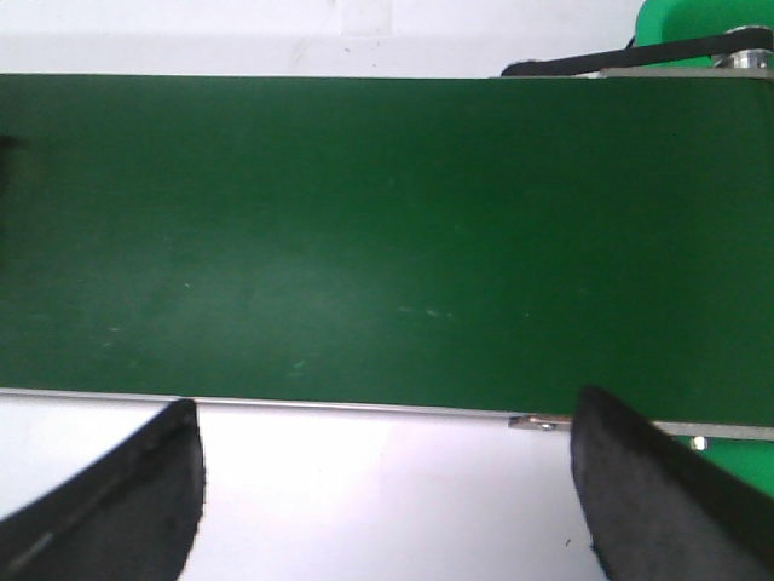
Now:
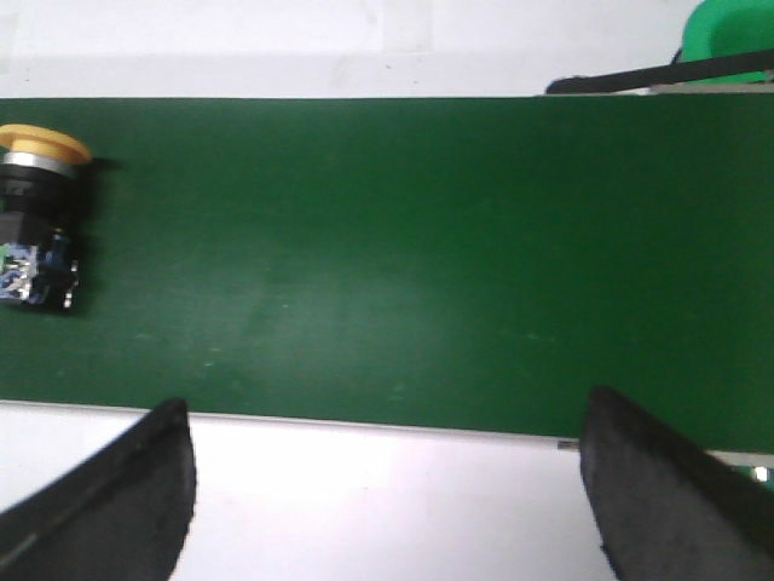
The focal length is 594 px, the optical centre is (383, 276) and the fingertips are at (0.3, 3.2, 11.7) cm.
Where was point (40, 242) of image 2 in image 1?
out of view
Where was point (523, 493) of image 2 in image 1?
[475, 472]
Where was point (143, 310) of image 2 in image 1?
[42, 290]
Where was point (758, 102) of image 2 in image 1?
[706, 86]
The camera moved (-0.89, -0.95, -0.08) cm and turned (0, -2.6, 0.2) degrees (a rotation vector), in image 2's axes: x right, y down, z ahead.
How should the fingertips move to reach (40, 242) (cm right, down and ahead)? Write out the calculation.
Same point in image 1: out of view, so can't triangulate
Estimated depth ~ 26.7 cm
Right of the camera ~ -15.2 cm
Down from the camera ~ -1.5 cm
Offset = (right, down, depth) - fingertips = (-15.2, -1.5, 26.7) - (0.3, 3.2, 11.7) = (-15.5, -4.7, 15.0) cm
Between the fingers? no
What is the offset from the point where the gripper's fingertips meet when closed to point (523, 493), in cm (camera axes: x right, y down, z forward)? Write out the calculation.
Same point in image 1: (475, 472)
Lens distortion: small, but there's too little parallax to triangulate reliably
Estimated depth ~ 29.9 cm
Right of the camera = (x - centre x) * depth / focal length = (523 - 383) * 29.9 / 594 = 7.0 cm
Down from the camera = (y - centre y) * depth / focal length = (493 - 276) * 29.9 / 594 = 10.9 cm
Offset = (right, down, depth) - fingertips = (7.0, 10.9, 29.9) - (0.3, 3.2, 11.7) = (6.7, 7.7, 18.2) cm
Between the fingers? no
